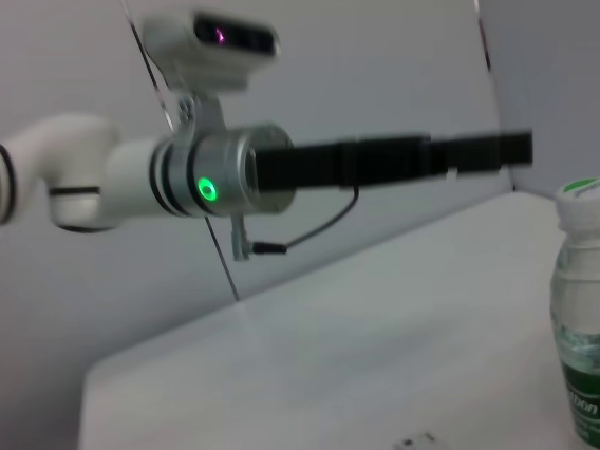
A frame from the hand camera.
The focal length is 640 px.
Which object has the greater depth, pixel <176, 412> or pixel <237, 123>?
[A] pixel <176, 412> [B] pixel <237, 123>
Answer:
B
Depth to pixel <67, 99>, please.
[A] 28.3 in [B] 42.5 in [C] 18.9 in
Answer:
A
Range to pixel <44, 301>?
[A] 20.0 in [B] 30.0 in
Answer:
B
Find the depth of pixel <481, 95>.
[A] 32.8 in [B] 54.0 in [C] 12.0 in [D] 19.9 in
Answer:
A
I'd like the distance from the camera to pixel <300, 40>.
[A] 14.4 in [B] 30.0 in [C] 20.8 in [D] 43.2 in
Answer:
B
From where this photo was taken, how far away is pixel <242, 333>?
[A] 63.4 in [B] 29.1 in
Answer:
B
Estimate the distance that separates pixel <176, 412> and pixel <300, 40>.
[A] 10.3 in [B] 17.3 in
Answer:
B
